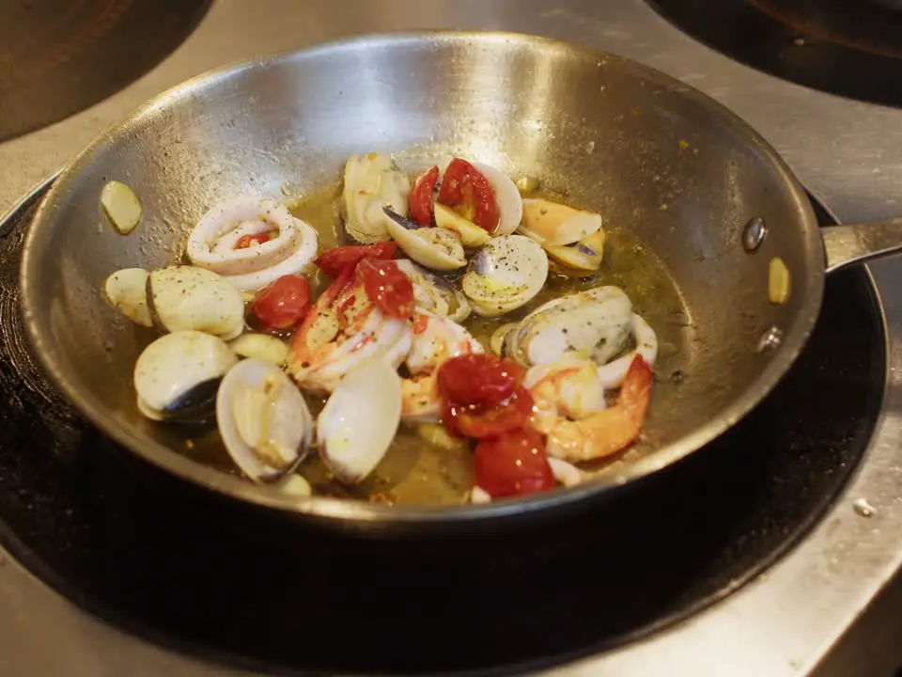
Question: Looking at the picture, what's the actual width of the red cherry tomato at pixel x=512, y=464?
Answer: 22 millimetres

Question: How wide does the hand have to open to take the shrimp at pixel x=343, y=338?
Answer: 26 millimetres

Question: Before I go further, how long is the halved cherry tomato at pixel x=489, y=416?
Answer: 28 millimetres

